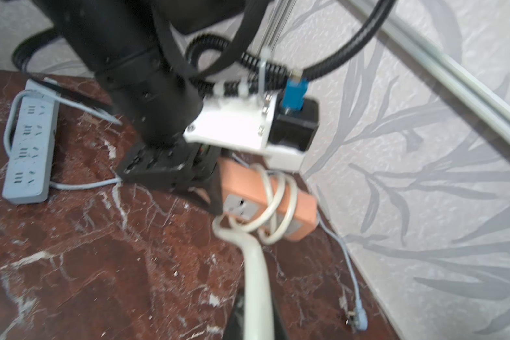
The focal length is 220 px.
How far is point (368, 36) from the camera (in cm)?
13.4
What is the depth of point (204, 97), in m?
0.175
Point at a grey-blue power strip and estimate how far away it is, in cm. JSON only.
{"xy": [27, 180], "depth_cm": 33.2}
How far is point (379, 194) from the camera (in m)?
0.534
